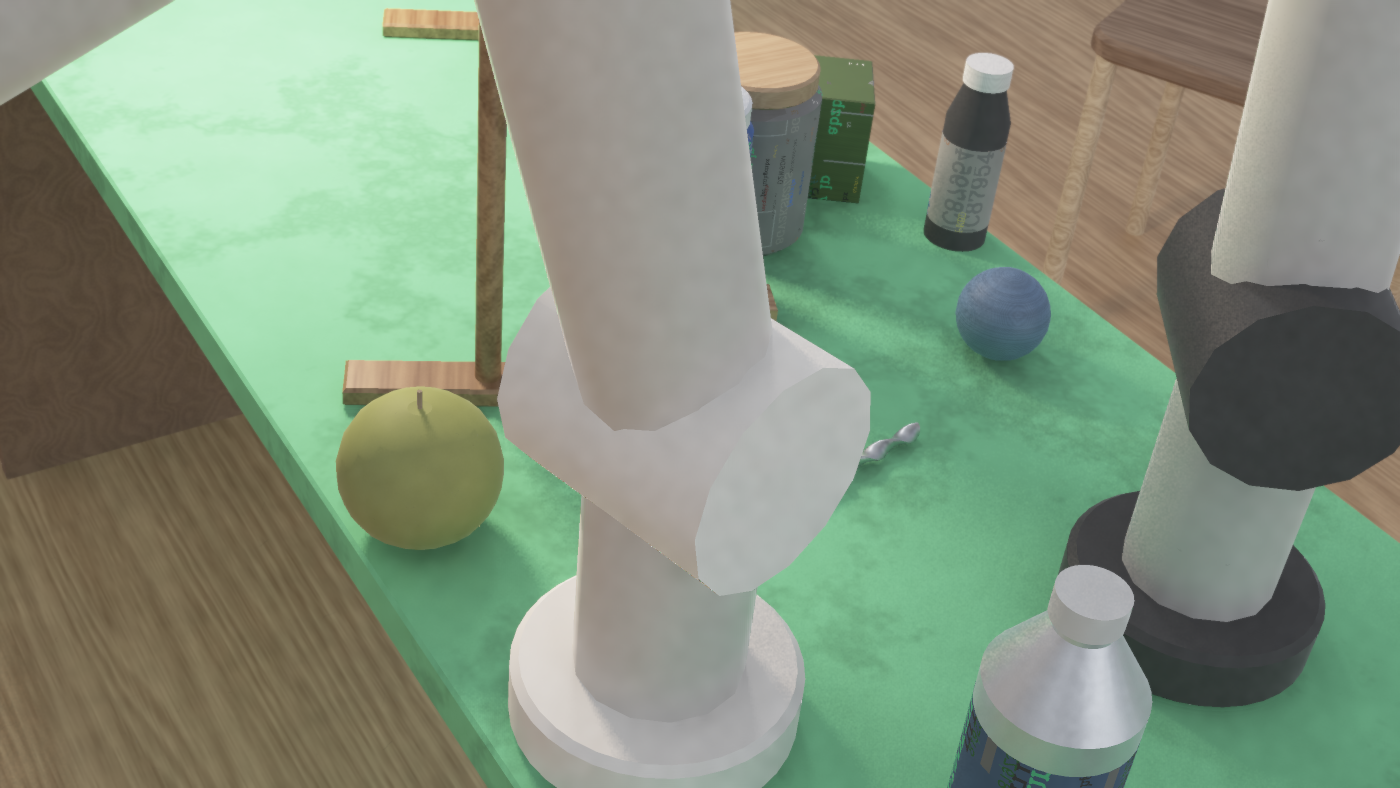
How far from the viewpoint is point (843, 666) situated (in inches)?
32.63

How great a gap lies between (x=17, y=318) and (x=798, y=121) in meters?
1.115

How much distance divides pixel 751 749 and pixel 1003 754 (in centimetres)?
12.1

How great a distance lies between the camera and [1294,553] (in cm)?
87.2

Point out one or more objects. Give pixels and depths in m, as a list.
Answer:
- ball (1003, 313): 1.008 m

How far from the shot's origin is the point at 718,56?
0.532 metres

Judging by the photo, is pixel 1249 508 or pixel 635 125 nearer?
pixel 635 125

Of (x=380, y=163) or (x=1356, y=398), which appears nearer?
(x=1356, y=398)

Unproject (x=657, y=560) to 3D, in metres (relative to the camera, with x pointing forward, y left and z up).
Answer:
(0.688, 0.017, -0.067)

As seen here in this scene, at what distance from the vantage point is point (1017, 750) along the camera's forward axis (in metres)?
0.660

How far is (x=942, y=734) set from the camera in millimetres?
800

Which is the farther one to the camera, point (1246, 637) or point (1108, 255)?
point (1108, 255)

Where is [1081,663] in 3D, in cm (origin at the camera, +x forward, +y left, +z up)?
(64.7, -14.4, -10.2)

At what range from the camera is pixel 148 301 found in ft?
6.277

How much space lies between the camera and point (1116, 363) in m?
1.055

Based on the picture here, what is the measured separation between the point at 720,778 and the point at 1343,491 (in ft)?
5.320

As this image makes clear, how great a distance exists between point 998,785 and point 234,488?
1.446 metres

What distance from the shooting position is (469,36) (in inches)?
52.09
